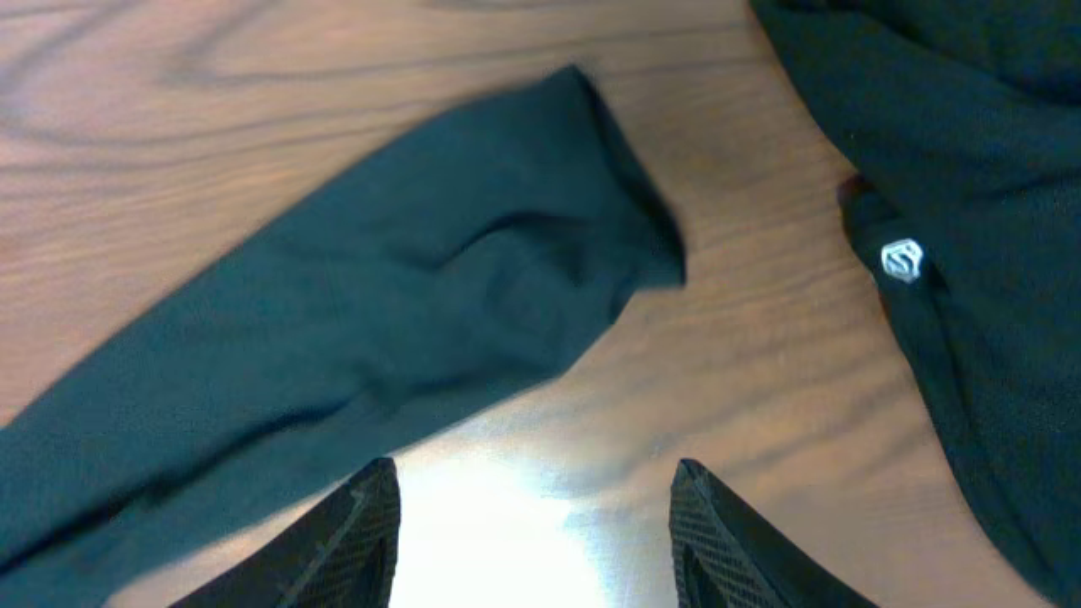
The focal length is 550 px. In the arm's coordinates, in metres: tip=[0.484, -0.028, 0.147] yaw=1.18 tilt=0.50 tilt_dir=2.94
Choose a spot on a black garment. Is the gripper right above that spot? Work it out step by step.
Black garment: pixel (418, 296)
Spot straight below the gripper: (571, 400)
Gap right in the image ≈ -0.071 m
Gap up in the image ≈ 0.047 m
Image right, in the arm's axes = (cos(yaw), sin(yaw)) = (cos(1.18), sin(1.18)) = (0.381, 0.925)
Image up, in the arm's axes = (-sin(yaw), cos(yaw)) = (-0.925, 0.381)
Move = gap right × image right + gap up × image up = -0.071 × (0.381, 0.925) + 0.047 × (-0.925, 0.381) = (-0.071, -0.048) m
New position = tip + move = (0.484, -0.028) + (-0.071, -0.048) = (0.413, -0.076) m
Distance to move = √((-0.071)² + (-0.048)²) = 0.086 m
Lined up (within 0.02 m)? 0.086 ≥ 0.02, so no
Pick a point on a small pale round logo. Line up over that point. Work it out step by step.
Small pale round logo: pixel (902, 254)
Spot straight below the gripper: (571, 400)
Gap right in the image ≈ 0.135 m
Gap up in the image ≈ 0.063 m
Image right, in the arm's axes = (cos(yaw), sin(yaw)) = (cos(1.18), sin(1.18)) = (0.381, 0.925)
Image up, in the arm's axes = (-sin(yaw), cos(yaw)) = (-0.925, 0.381)
Move = gap right × image right + gap up × image up = 0.135 × (0.381, 0.925) + 0.063 × (-0.925, 0.381) = (-0.007, 0.149) m
New position = tip + move = (0.484, -0.028) + (-0.007, 0.149) = (0.477, 0.121) m
Distance to move = √((-0.007)² + 0.149²) = 0.149 m
Lined up to begin with (within 0.02 m)? 0.149 ≥ 0.02, so no
